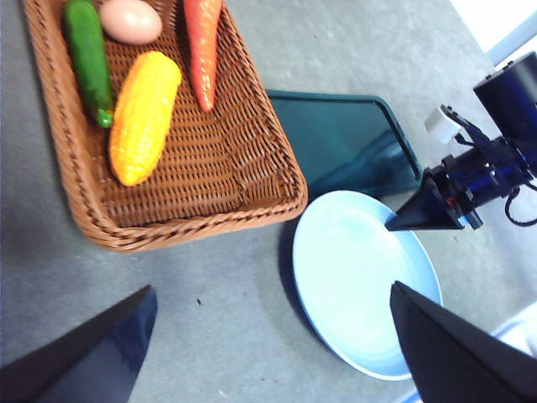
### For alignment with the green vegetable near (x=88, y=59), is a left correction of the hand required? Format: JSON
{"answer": true}

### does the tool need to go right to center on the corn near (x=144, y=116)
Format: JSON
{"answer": false}

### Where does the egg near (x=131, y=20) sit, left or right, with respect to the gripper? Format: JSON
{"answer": "left"}

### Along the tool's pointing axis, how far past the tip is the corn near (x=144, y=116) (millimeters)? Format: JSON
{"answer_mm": 213}

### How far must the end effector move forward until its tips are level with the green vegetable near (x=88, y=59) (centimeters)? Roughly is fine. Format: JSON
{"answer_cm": 25}

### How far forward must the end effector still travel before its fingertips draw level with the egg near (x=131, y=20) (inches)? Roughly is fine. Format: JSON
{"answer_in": 12}

